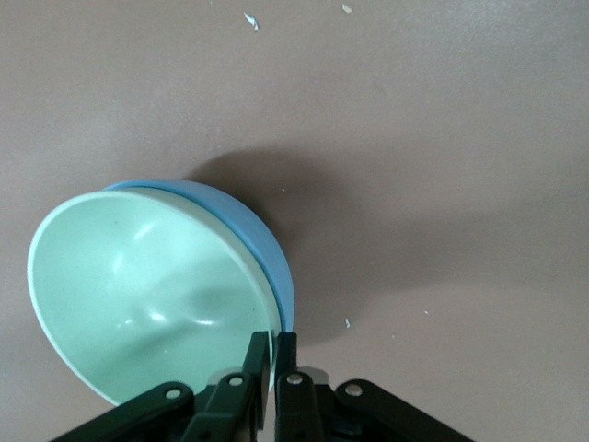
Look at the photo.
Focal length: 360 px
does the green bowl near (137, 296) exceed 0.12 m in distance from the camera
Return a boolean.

true

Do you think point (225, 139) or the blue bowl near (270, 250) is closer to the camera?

the blue bowl near (270, 250)

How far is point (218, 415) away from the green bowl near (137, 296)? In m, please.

0.123 m

